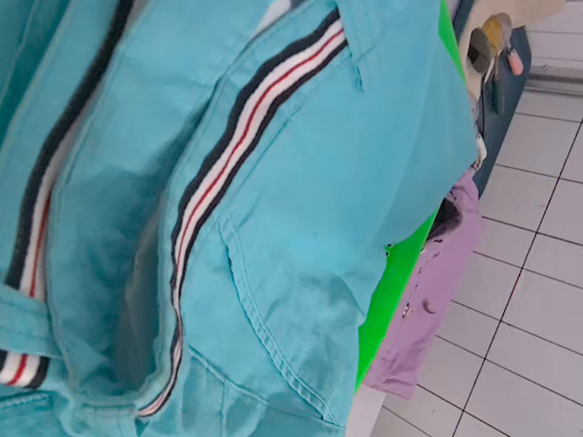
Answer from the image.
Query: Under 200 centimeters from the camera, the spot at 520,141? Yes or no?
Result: yes
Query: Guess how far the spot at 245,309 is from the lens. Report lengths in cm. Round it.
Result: about 22 centimeters
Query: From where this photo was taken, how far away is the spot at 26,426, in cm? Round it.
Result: about 12 centimeters
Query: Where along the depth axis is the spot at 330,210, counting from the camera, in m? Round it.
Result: about 0.24 meters
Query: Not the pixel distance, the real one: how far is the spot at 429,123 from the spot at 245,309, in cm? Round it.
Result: about 14 centimeters
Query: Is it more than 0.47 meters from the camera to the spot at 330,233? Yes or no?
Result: no
